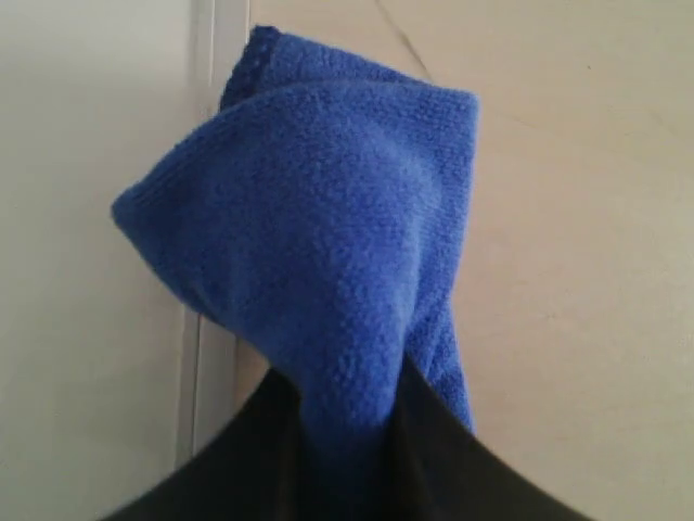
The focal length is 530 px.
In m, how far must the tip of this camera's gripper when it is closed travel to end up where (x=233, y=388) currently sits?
0.050

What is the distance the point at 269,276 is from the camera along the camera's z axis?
9.7 cm

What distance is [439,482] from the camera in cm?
6.8

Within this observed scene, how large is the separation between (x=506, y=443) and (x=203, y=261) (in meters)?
0.122

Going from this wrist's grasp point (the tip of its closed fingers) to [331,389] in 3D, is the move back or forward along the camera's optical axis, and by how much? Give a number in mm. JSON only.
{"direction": "back", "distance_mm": 36}

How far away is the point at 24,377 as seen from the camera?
5.76 inches

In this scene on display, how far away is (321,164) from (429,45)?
0.102 meters

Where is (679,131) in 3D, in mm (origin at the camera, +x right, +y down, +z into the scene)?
(123, -39, 199)

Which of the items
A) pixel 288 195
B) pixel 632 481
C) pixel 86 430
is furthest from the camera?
pixel 632 481

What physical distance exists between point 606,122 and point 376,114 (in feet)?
0.400

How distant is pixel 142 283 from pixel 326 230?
82mm

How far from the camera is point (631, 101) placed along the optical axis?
19.6 centimetres

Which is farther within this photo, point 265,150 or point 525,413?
point 525,413

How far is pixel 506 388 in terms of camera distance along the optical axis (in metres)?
0.176

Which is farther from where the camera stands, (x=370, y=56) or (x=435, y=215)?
(x=370, y=56)

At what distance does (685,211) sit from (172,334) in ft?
0.598

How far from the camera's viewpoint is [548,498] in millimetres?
65

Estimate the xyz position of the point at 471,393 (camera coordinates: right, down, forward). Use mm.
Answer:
(40, 50, 173)

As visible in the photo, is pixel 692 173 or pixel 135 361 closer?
pixel 135 361

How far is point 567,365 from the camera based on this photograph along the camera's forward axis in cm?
18.1

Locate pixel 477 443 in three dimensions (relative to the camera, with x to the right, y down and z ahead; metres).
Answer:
(0.020, 0.031, 0.080)

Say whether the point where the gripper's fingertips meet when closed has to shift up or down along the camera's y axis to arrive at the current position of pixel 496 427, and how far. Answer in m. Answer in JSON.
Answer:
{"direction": "down", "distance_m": 0.030}

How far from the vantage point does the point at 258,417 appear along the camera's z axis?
0.084m

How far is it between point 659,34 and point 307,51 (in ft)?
0.504

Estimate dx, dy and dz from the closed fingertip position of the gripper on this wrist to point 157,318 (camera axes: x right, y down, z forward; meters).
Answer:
(-0.053, -0.008, 0.034)

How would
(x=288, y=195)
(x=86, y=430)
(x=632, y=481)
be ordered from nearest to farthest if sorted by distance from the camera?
(x=288, y=195)
(x=86, y=430)
(x=632, y=481)

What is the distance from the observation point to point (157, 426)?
5.97 inches
